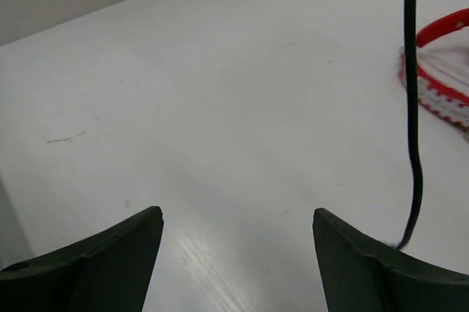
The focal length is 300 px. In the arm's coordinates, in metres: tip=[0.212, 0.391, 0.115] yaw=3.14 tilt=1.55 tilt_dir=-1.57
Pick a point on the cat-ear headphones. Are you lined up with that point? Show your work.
Cat-ear headphones: pixel (450, 105)
Going straight down, the gripper lands at: (247, 283)
Error right in the image: about 0.203 m
Error up in the image: about 0.163 m
Image right, in the arm's axes = (cos(yaw), sin(yaw)) = (cos(3.14), sin(3.14)) = (-1.000, 0.002)
Image up, in the arm's axes = (-sin(yaw), cos(yaw)) = (-0.002, -1.000)
Move = error right * image right + error up * image up = 0.203 * (-1.000, 0.002) + 0.163 * (-0.002, -1.000) = (-0.203, -0.163) m
Target = tip + move = (0.212, 0.391) + (-0.203, -0.163) = (0.009, 0.228) m
Length of the move = sqrt((-0.203)^2 + (-0.163)^2) = 0.260 m
Lined up (within 0.02 m)? 0.260 >= 0.02, so no
